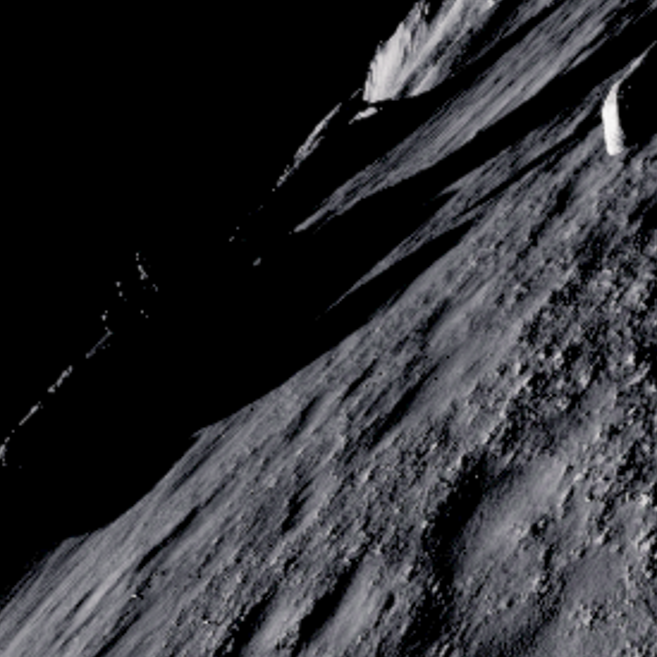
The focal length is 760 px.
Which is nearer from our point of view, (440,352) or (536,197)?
(440,352)

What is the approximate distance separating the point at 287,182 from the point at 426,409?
174ft

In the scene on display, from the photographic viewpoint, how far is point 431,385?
6977 millimetres

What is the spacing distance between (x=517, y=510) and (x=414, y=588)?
30.5 inches

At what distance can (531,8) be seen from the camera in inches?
2565

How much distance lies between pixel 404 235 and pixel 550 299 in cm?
892

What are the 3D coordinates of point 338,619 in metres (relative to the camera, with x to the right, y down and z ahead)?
(0.09, 1.83, 4.88)

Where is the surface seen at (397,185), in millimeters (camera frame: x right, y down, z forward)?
(2246, -4378, 23309)

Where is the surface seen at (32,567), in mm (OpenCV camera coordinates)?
(-5640, 4708, 16340)

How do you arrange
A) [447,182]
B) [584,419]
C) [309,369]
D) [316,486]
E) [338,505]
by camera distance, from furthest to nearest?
1. [447,182]
2. [309,369]
3. [316,486]
4. [338,505]
5. [584,419]

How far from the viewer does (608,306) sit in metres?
5.34

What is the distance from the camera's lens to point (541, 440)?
4580 mm

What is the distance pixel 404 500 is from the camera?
216 inches

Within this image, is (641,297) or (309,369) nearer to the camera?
(641,297)

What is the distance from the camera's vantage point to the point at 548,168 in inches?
411

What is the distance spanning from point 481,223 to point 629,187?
12.3ft

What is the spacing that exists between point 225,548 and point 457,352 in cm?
306

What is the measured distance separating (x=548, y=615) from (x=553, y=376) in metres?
2.13

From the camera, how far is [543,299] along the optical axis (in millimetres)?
6460

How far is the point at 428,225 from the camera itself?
13918 mm

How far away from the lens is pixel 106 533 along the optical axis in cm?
1369

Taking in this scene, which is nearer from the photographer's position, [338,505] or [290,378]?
[338,505]

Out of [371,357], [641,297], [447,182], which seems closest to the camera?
[641,297]
